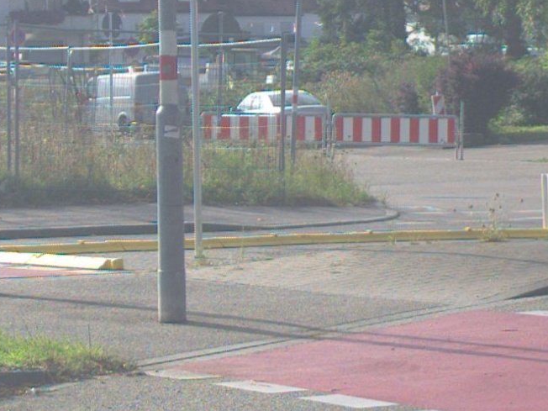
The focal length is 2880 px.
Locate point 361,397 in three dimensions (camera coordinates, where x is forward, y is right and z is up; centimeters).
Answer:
(1366, 41, -90)

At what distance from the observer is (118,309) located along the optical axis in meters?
18.4

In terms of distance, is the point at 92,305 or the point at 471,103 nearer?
the point at 92,305

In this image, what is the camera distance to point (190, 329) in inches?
679

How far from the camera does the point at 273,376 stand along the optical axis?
14.5 m

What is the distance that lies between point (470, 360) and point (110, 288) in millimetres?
5266

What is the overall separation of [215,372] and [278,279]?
20.1ft

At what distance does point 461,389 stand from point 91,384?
1816mm

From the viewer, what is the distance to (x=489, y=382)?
14.4m

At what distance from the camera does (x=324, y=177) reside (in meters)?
33.1

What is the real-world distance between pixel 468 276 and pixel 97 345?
492cm

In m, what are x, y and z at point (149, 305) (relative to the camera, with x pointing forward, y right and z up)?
(18.72, -0.81, -0.65)

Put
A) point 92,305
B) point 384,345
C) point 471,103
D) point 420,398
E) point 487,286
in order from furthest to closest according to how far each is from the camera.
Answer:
point 471,103 > point 487,286 > point 92,305 > point 384,345 > point 420,398

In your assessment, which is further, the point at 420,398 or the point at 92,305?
the point at 92,305

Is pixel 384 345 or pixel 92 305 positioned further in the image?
pixel 92 305

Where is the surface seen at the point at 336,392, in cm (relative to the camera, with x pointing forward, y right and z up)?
(1391, 30, -89)

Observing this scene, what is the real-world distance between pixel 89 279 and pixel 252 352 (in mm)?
5228

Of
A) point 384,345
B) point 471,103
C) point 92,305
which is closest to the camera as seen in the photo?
point 384,345

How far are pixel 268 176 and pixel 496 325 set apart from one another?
15530mm

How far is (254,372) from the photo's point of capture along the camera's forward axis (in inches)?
584

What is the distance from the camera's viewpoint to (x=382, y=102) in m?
75.1

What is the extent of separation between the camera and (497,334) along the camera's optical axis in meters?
17.2

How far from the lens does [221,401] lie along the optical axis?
534 inches
